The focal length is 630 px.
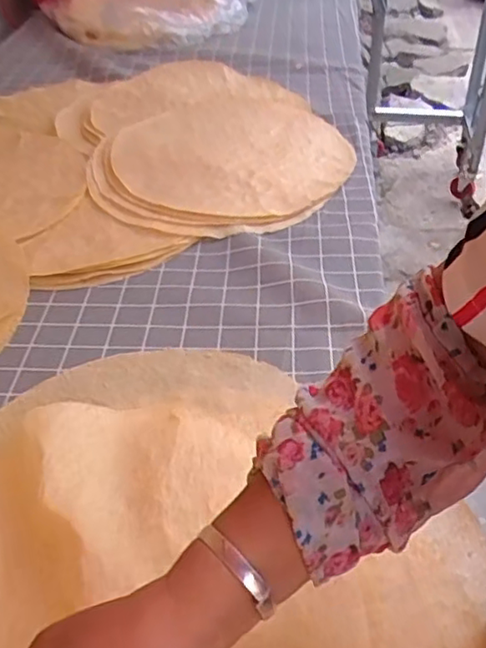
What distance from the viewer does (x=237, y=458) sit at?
526 millimetres

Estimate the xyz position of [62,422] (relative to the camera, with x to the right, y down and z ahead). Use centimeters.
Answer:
(-15.3, 8.4, 54.2)

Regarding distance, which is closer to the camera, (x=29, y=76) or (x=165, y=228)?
(x=165, y=228)

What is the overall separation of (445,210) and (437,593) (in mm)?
2117

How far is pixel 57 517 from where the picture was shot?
0.48m

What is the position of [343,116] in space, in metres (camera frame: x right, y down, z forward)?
(0.177, -0.364, 1.090)

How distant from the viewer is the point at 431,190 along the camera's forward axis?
2.51m

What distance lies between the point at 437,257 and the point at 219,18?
1.10 metres

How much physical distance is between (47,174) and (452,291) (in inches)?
29.64

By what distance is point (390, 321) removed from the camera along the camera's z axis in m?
0.36

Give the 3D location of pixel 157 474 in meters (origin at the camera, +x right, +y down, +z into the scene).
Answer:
(-0.069, 0.122, 0.513)

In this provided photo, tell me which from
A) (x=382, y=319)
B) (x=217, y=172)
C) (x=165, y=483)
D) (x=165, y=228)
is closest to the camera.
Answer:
(x=382, y=319)

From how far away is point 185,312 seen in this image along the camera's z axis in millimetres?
708

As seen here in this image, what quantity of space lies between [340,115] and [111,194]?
44.9 cm

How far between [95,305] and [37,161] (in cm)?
36.4

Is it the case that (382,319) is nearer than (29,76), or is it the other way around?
(382,319)

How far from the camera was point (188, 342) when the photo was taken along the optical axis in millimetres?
674

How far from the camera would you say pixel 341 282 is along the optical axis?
0.74m

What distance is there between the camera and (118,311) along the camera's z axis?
0.71 metres

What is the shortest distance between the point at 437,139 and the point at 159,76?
70.71 inches

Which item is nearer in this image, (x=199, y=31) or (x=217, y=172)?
(x=217, y=172)

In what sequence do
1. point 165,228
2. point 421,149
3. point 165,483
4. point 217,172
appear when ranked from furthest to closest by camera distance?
point 421,149
point 217,172
point 165,228
point 165,483

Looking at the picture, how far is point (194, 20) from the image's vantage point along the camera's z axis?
4.656 ft
